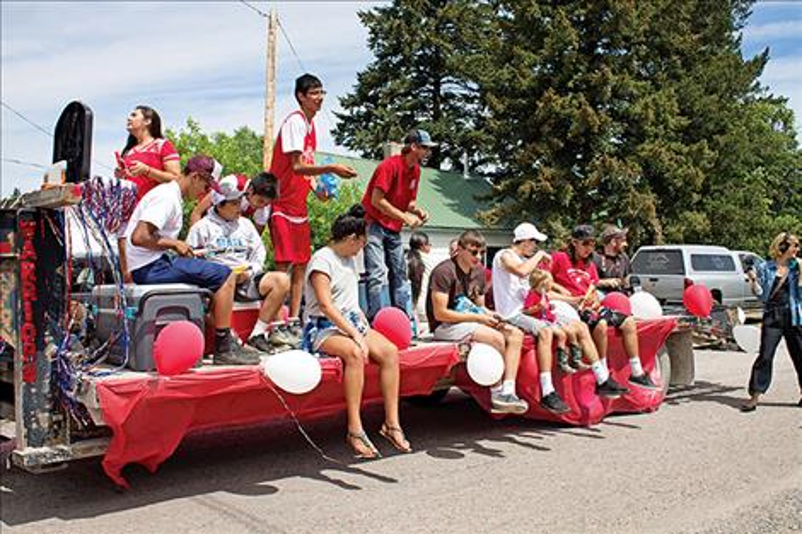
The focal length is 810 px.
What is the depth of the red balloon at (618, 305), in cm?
792.6
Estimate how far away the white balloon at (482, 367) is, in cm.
622.7
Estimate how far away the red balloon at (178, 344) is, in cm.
460.7
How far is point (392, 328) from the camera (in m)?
5.812
